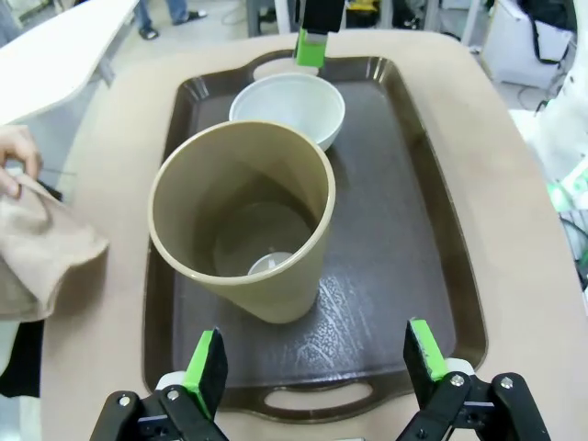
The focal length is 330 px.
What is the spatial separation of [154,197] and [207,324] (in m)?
0.17

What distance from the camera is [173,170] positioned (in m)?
0.17

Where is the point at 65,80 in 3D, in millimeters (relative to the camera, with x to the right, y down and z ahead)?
(-536, -364, 564)

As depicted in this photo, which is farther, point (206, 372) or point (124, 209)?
point (124, 209)

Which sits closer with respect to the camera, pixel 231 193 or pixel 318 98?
pixel 231 193

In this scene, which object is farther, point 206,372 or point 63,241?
point 63,241

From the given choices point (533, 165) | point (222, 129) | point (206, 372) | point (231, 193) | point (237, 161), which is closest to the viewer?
point (206, 372)

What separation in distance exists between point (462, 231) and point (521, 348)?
131 mm

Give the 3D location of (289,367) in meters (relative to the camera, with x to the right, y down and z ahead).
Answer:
(-0.008, 0.109, 0.268)

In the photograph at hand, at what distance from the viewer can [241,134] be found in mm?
182

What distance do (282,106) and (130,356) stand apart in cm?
32.2

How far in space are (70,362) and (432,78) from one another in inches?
23.55

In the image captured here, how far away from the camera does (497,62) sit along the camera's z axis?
56.67 inches

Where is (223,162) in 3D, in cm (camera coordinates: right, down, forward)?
(-4.7, -4.8, 19.9)

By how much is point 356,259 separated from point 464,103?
29.5cm

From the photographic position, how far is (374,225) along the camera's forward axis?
0.32 metres

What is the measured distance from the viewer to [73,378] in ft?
0.88

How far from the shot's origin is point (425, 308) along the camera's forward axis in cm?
28.3

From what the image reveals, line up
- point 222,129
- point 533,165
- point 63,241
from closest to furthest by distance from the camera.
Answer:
point 222,129 → point 63,241 → point 533,165

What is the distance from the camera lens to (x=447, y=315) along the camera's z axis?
0.912ft

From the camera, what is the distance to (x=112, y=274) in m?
0.32

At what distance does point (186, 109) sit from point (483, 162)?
0.39 meters

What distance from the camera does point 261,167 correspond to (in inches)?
8.40
